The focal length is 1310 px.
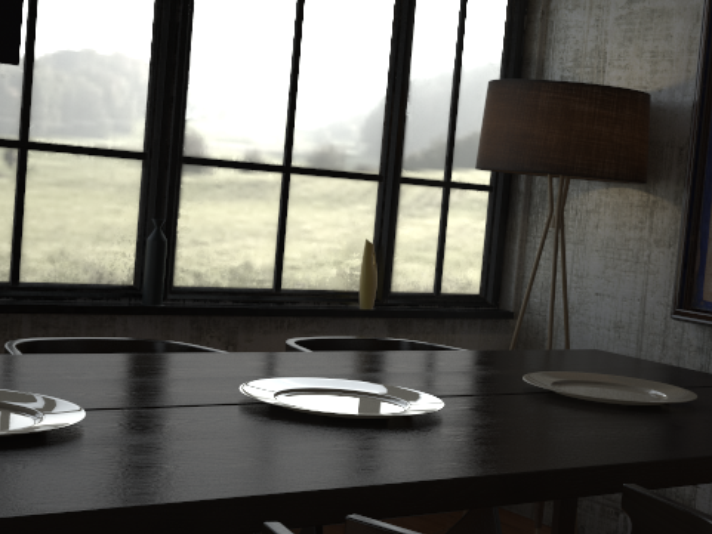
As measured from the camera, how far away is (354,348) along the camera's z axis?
4.93m

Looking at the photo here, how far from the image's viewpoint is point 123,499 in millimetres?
2255

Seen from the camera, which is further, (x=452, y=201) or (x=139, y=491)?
(x=452, y=201)

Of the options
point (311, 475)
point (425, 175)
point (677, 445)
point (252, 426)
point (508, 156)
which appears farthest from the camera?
point (425, 175)

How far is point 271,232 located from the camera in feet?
18.9

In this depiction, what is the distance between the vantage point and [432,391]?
372 cm

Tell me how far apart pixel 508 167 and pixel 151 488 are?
338 cm

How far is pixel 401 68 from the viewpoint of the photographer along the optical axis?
6.04 metres

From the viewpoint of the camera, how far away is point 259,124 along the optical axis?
567 cm

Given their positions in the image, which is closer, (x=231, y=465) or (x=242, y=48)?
(x=231, y=465)

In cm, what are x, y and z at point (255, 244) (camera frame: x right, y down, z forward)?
(-43, -10, 572)

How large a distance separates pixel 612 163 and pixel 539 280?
1.14 m

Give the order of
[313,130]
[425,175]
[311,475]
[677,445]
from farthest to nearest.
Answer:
1. [425,175]
2. [313,130]
3. [677,445]
4. [311,475]

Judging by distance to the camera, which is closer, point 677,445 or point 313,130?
point 677,445

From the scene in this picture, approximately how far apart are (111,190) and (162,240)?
0.93 feet

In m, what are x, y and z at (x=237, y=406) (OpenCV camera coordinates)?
(-0.29, 0.34, 3.23)

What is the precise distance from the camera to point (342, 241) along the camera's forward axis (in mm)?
5987

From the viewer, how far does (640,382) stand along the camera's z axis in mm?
4128

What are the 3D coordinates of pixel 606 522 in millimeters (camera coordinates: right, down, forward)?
(1154, 1182, 5991)

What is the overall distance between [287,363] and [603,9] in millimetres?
2910

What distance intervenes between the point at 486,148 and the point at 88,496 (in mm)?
3608

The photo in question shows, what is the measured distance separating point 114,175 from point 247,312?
80 centimetres

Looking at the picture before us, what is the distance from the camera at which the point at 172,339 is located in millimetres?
5420
